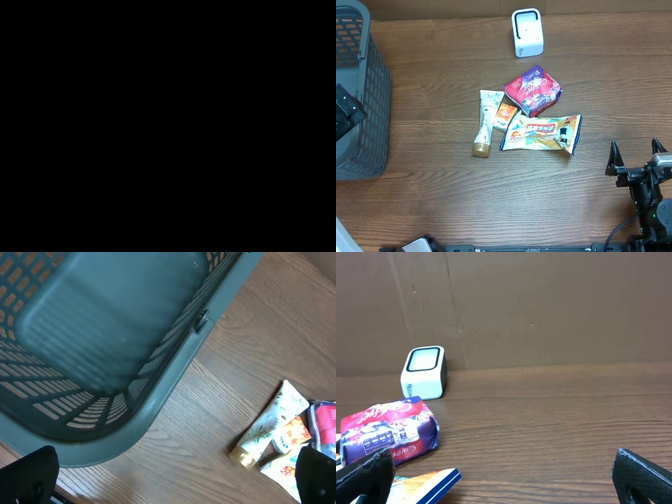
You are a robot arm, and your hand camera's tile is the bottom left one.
> From the camera, how far is the point at 105,447 (inches)? A rough figure will do. Don't use digits.
seven inches
> What is the depth separation between the point at 132,464 and the point at 291,333, the farther of the two (inches)? A rough figure will do. Don't use digits.
three inches
> Which one's further back, the point at 126,421 or the point at 230,454?
the point at 230,454
> Identify the one closer to the camera: the point at 325,289 or the point at 74,444.
the point at 74,444
> So how far is the point at 126,421 from the point at 230,454 (inches)? A rough figure will do. Don't use digits.
thirteen inches
> Any idea how far the point at 105,447 is from the point at 291,333 (inches)? A rough figure will do. Don't use digits.
twenty inches
